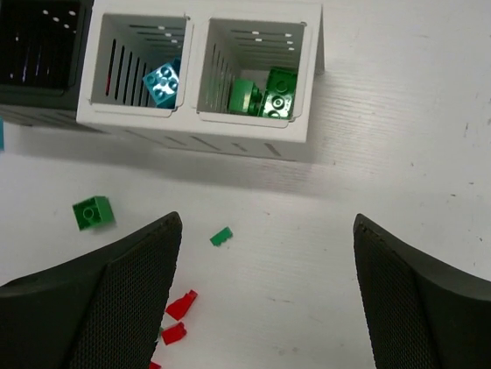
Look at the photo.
farther from camera: the white slotted plastic bin or the green brick seen at [92, 213]?
Answer: the green brick
Determine whether the green brick seen at [92, 213] is narrower than 2 centimetres. Reply YES or NO.
Answer: NO
Could you estimate how far the small red plastic brick seen at [178, 309] is from the camera?
Answer: roughly 37.7 centimetres
Based on this photo, what's the distance between the green brick seen at [92, 213] and the small red plastic brick seen at [178, 309]?
Answer: roughly 15.0 centimetres
